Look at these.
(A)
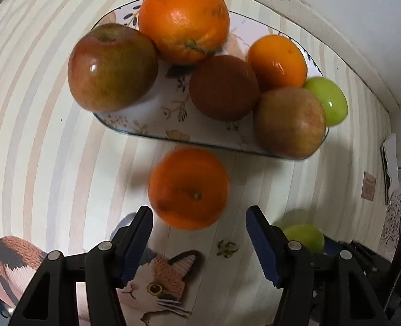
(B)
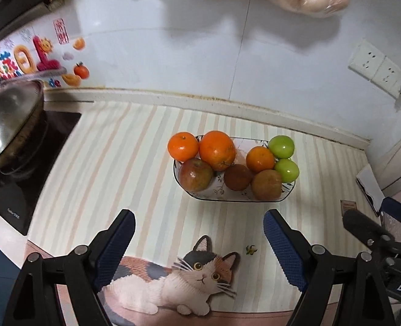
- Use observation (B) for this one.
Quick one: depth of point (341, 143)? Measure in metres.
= 0.507
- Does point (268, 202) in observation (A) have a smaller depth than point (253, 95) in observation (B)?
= Yes
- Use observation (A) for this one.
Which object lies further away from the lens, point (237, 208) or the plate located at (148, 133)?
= point (237, 208)
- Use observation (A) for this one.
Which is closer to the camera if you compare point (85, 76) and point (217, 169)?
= point (85, 76)
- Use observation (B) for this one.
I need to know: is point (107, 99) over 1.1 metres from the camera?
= No
